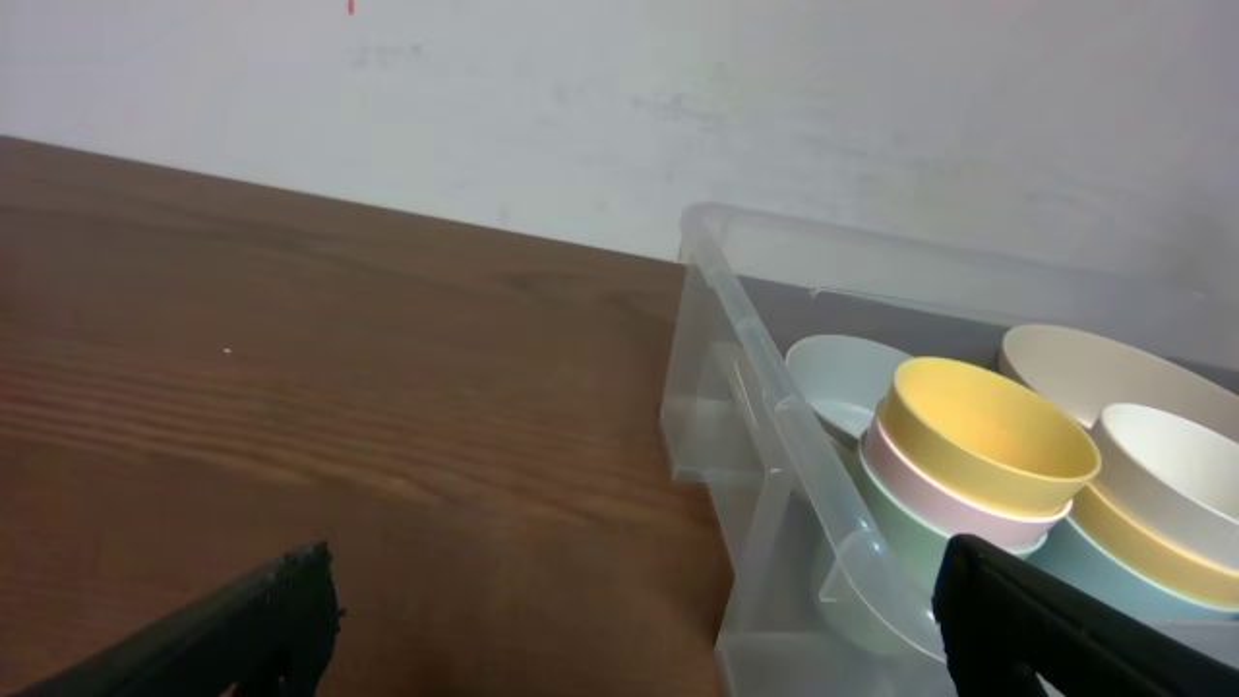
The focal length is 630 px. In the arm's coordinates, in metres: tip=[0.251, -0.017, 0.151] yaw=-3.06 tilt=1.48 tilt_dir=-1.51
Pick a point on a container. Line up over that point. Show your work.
Container: at (746, 368)
Going straight down, the gripper lands: below the image
Error right in the image ≈ 0.060 m
Error up in the image ≈ 0.140 m
Image right, in the arm's axes = (cos(yaw), sin(yaw)) = (cos(-3.06), sin(-3.06)) = (-0.997, -0.082)
Image up, in the arm's axes = (-sin(yaw), cos(yaw)) = (0.082, -0.997)
Move = error right × image right + error up × image up = 0.060 × (-0.997, -0.082) + 0.140 × (0.082, -0.997) = (-0.048, -0.145) m
Goal = tip + move = (0.251, -0.017) + (-0.048, -0.145) = (0.203, -0.162) m
Length of the move = √((-0.048)² + (-0.145)²) = 0.153 m
Lined up before the move (within 0.02 m)? 0.153 ≥ 0.02, so no
